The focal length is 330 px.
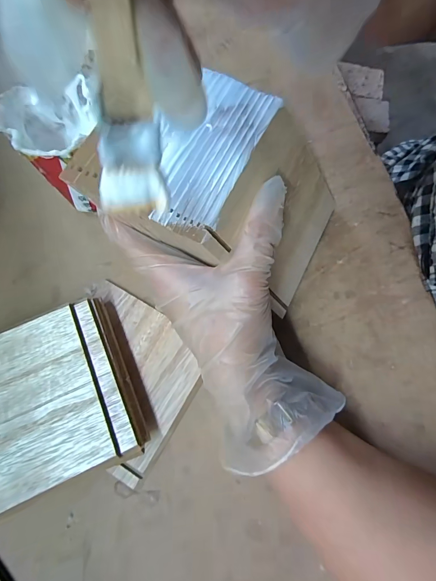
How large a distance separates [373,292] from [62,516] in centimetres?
27.4

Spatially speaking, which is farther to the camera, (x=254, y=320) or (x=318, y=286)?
(x=318, y=286)

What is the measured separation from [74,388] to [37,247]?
4.85 inches

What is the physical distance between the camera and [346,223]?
0.882 feet

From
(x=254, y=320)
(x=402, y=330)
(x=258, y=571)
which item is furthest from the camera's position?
(x=402, y=330)

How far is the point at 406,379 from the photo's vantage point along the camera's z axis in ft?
0.782

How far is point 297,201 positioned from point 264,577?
250 millimetres

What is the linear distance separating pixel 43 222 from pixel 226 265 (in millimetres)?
174

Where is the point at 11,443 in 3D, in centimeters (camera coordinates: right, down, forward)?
(-12.6, 9.3, 21.3)

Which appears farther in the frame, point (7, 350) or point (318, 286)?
point (318, 286)

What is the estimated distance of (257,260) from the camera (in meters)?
0.185

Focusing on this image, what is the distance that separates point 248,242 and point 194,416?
0.442 feet

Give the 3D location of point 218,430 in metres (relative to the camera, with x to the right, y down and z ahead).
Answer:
(0.002, 0.090, 0.216)

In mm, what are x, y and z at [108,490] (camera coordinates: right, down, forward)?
(-73, 136, 235)

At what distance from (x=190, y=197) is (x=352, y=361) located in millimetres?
169

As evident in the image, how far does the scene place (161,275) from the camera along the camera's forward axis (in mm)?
196

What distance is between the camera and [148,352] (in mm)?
250

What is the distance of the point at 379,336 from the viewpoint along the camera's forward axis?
9.76 inches

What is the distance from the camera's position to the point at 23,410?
21.8 centimetres

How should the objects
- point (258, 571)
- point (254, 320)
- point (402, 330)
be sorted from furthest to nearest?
point (402, 330), point (258, 571), point (254, 320)

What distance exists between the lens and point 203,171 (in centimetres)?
18.8

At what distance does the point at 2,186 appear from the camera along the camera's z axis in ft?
0.918
